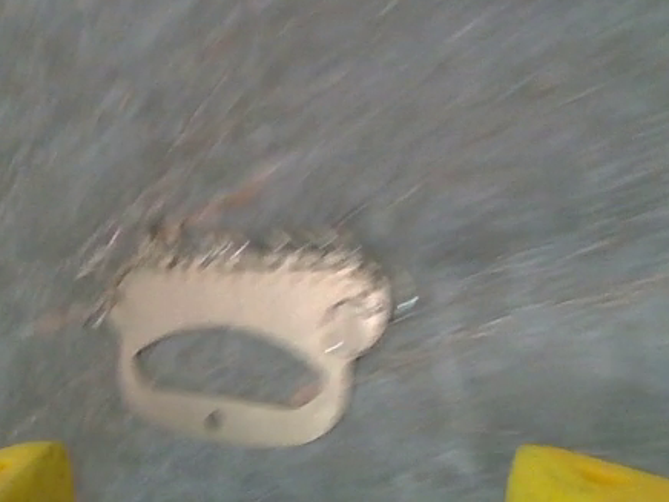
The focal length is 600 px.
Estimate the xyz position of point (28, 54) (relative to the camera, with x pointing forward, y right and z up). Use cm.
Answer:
(38.6, -20.6, 13.2)

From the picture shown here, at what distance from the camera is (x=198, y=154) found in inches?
11.83

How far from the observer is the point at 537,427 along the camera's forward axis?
209 mm

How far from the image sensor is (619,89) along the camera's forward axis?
0.221 metres

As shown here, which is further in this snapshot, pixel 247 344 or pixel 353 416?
pixel 247 344

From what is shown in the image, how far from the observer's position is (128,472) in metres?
0.277

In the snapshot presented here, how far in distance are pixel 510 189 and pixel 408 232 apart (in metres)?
0.042

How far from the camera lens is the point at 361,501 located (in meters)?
0.229

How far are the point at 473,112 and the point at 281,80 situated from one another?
0.096 meters

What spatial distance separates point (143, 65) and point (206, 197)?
100 mm

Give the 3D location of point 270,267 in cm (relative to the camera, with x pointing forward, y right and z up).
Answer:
(26.8, -2.9, -0.7)

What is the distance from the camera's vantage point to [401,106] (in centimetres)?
25.7

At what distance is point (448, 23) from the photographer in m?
0.256

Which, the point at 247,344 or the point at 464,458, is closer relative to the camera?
the point at 464,458

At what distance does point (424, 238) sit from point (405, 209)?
1.5 cm

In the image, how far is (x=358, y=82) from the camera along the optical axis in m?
0.269
